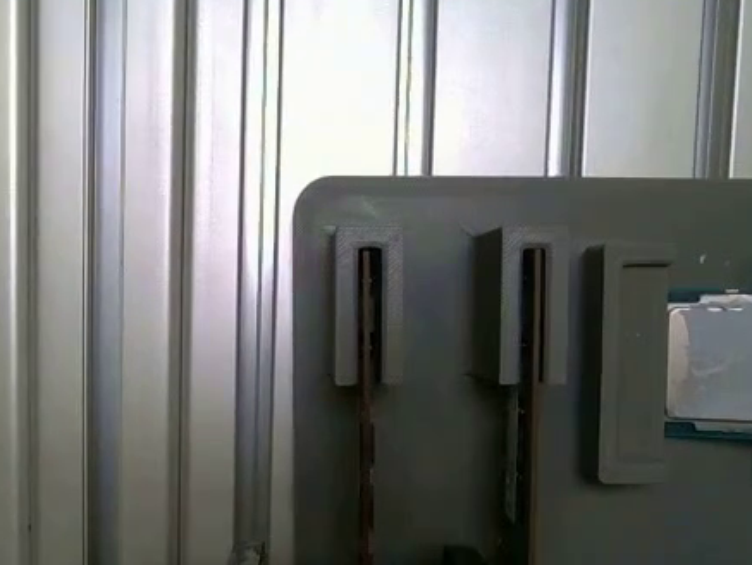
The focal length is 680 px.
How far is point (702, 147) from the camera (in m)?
0.17
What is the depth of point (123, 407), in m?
0.17
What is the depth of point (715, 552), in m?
0.17
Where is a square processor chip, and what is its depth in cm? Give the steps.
Position in the image: (740, 371)
Edge pixels: (740, 438), (743, 290)
Span in pixels = sqrt((743 - 740)**2 + (438 - 290)**2) = 148 px
True span ~ 3.6 cm
Depth = focal length * true span / span in pixels = 680 * 3.6 / 148 = 16.5 cm
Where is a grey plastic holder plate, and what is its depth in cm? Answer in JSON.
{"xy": [725, 536], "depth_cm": 17.4}
